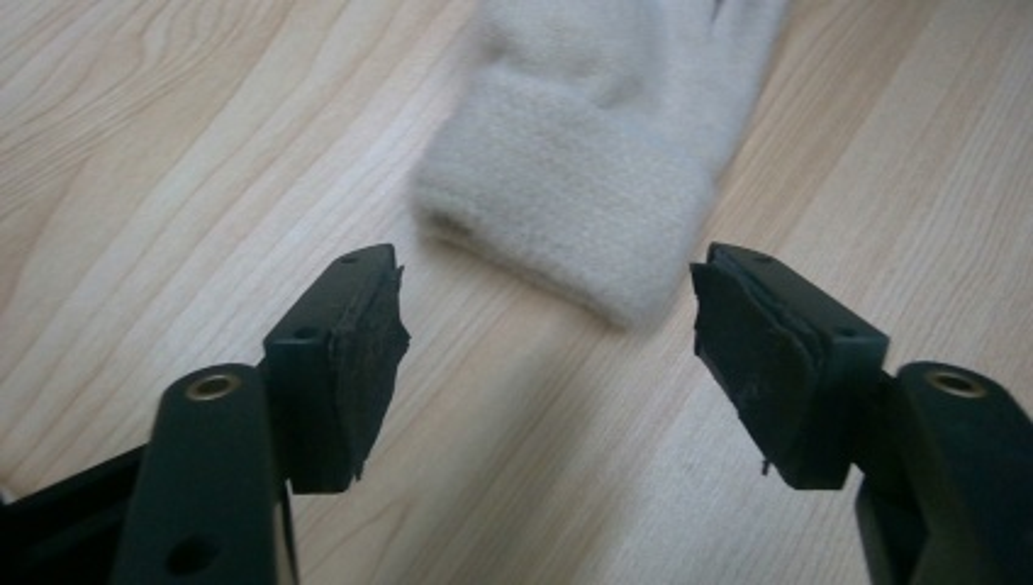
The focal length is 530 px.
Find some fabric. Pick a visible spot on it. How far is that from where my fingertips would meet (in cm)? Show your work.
Where the fingertips would meet: at (540, 269), depth: about 10.8 cm
Fabric: at (585, 142), depth: about 14.2 cm
Ahead = object depth - fingertip depth = 14.2 - 10.8 = 3.4 cm
Right of the fingertips: about 1.4 cm
Down from the fingertips: about -3.6 cm
Straight-line distance = sqrt(ahead^2 + right^2 + down^2) = sqrt(3.4^2 + 1.4^2 + (-3.6)^2) = 5.1 cm
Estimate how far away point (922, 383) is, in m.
0.07
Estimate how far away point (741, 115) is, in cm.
16.4
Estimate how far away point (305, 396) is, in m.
0.07
